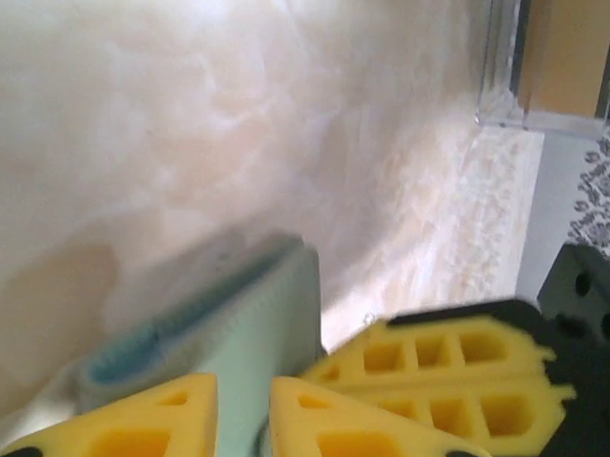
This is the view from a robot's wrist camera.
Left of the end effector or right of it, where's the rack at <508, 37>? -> right
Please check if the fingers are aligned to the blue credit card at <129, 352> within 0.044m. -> yep
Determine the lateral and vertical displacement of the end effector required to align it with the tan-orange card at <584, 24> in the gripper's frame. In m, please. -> 0.171m right and 0.051m up
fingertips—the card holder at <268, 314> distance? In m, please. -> 0.029m
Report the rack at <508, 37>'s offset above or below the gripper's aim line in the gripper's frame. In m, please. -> 0.040m up
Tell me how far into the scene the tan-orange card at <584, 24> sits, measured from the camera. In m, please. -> 0.247m
